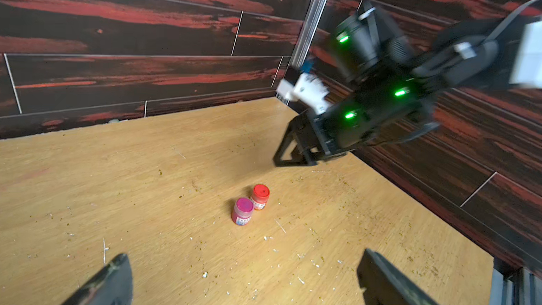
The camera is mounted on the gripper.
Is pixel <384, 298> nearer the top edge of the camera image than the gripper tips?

no

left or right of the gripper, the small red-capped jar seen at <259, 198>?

right

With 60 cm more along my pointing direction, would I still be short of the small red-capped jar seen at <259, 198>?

no

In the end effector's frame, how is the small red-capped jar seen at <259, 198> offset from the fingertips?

3.0 cm to the right, 21.0 cm down, 26.9 cm forward

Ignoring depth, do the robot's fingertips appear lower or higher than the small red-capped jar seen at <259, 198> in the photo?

lower

